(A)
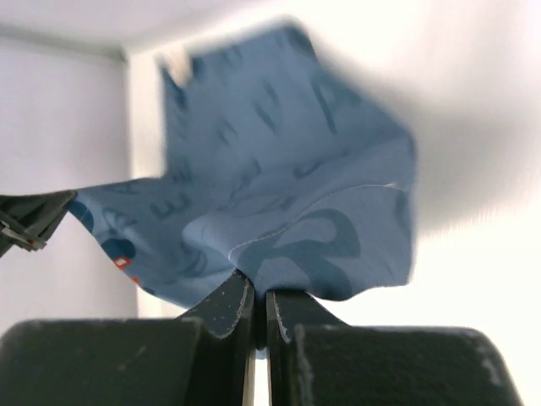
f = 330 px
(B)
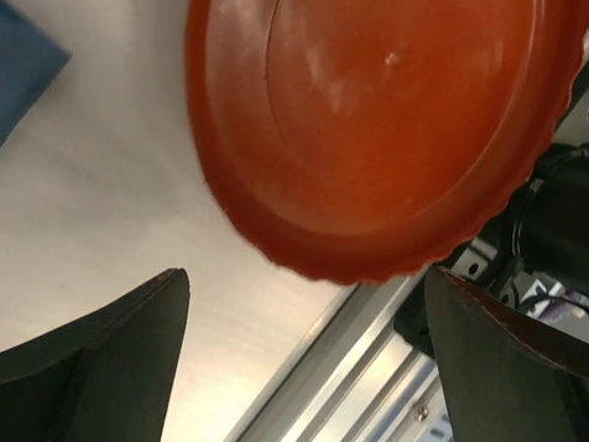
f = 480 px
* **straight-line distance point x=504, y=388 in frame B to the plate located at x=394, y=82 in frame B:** 5.1 in
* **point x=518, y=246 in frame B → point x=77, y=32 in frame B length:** 8.2 in
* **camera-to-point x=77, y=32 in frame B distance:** 5.1 in
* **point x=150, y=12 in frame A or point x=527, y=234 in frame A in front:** Point x=527, y=234 in frame A
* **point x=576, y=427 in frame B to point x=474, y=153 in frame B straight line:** 6.9 in
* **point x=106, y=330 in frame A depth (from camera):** 1.3 in
